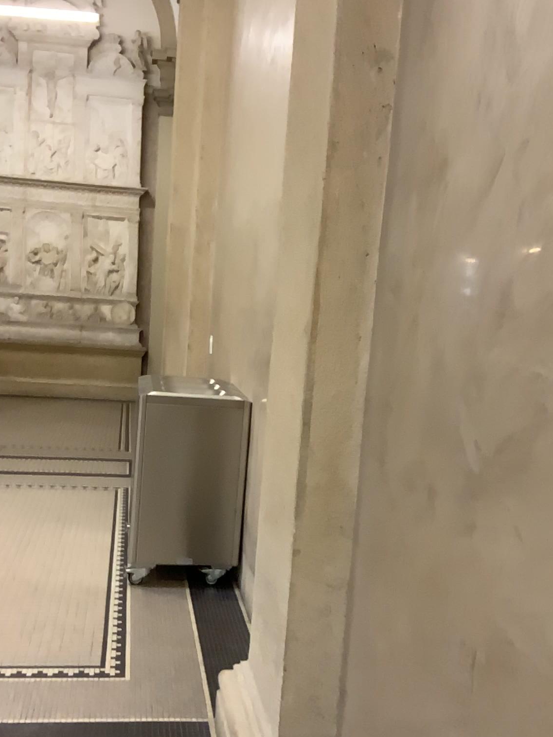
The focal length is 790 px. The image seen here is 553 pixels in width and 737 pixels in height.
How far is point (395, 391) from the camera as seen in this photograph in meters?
1.91

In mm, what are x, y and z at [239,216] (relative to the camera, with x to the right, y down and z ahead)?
(-207, -834, 4342)

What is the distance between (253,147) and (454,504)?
9.76 feet

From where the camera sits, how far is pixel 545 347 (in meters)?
1.24

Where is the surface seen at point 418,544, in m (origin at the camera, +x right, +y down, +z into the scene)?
(0.31, 0.38, 1.70)

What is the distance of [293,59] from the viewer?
2339 mm

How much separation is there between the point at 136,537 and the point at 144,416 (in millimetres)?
626

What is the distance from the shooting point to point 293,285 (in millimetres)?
2199

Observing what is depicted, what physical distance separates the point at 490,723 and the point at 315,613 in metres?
0.87

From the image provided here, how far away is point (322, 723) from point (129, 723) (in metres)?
0.88

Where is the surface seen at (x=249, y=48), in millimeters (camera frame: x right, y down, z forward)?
(-148, -1764, 4403)

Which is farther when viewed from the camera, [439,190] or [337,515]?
[337,515]

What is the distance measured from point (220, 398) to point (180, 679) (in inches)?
54.7

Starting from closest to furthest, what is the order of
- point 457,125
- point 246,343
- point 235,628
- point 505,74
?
point 505,74 < point 457,125 < point 235,628 < point 246,343

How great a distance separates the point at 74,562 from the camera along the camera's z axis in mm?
4222

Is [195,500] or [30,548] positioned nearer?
[195,500]

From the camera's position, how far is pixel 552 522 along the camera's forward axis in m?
1.18

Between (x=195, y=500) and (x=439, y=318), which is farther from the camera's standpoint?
(x=195, y=500)

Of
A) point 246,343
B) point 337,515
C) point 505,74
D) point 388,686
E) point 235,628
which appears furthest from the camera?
point 246,343

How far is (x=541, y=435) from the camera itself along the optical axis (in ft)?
4.04

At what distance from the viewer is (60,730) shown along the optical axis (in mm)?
2625

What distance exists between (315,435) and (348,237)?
0.52 meters

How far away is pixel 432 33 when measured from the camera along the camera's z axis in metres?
1.81
